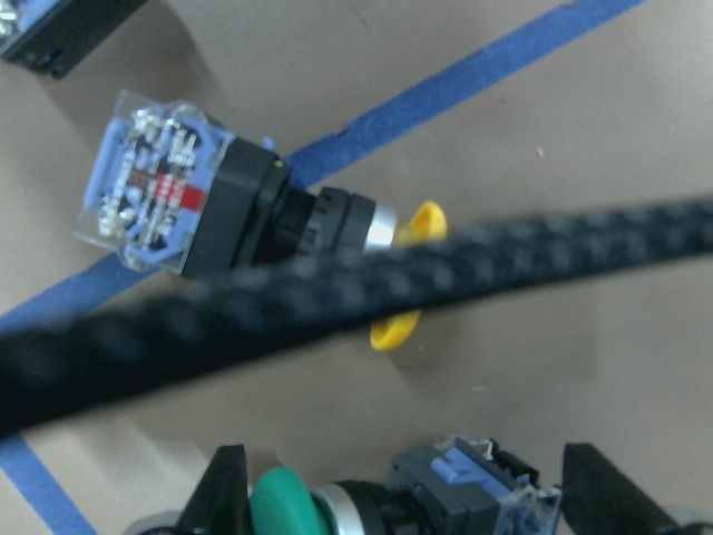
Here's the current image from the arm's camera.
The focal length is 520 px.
Starting from the centre of the picture, which direction leads away from the yellow button at (x=212, y=212), right or left? right
If this photo were flipped upside down, would the green button at (x=334, y=507) appear below the yellow button at (x=212, y=212)? no
Suppose a haze effect is added that grows stronger toward the top of the picture; which of the green button at (x=334, y=507) or the yellow button at (x=212, y=212) looks hazier? the yellow button
Which side of the yellow button at (x=212, y=212), left or right, should a spoon go if it must sit between the yellow button at (x=212, y=212) and the green button at (x=334, y=507) in the picture? right
